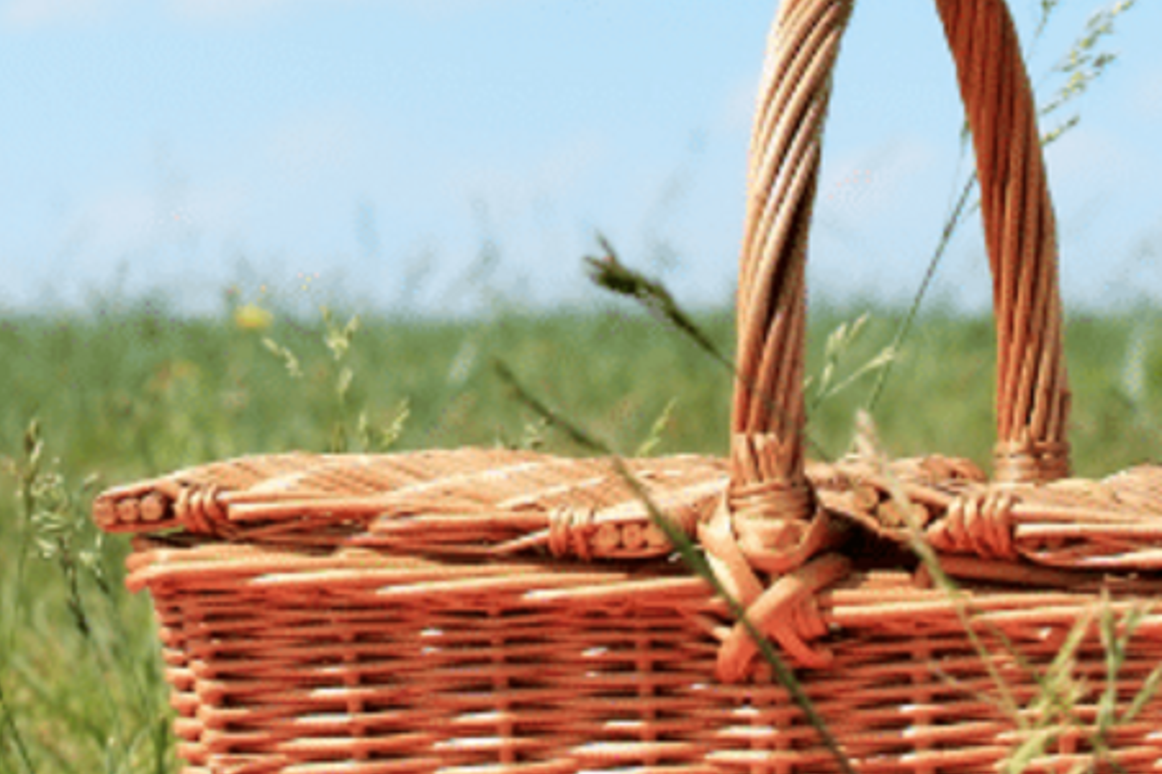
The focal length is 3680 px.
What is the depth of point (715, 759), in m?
1.060
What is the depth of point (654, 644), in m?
1.060
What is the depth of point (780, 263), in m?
1.010
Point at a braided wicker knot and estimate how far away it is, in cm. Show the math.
Pixel: (772, 572)
Edge pixels: (746, 677), (775, 482)
Span in pixels = sqrt((775 - 746)**2 + (677 - 482)**2) = 197 px
True span ~ 5.5 cm
Distance = focal length * true span / span in pixels = 3680 * 5.5 / 197 = 102.7 cm
